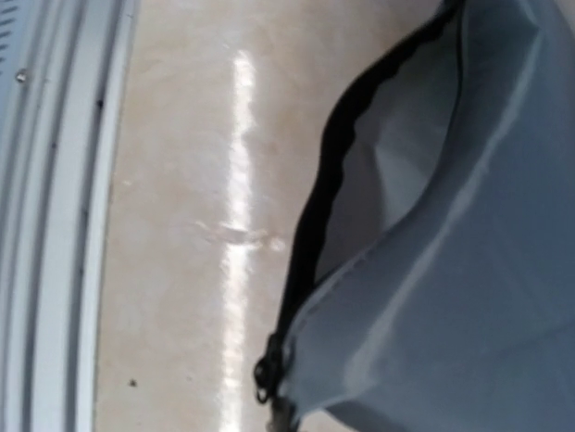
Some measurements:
What distance is the surface at [539, 166] from the camera at? Give it in centimetres. Round it. Reply in plain English. Answer: Roughly 21 cm from the viewpoint.
Give me the depth of the surface at [256, 317]. Give it in centimetres. Round it. Reply in plain English. Answer: I'd say 21 cm.
How far off is the surface at [256, 317] from the surface at [21, 394]? Give it in centimetres. Round it. Reply in plain English. Answer: Straight line: 14 cm.
Is the surface at [267, 83] nearer than 10 cm to the camera or not? (yes/no) Answer: No
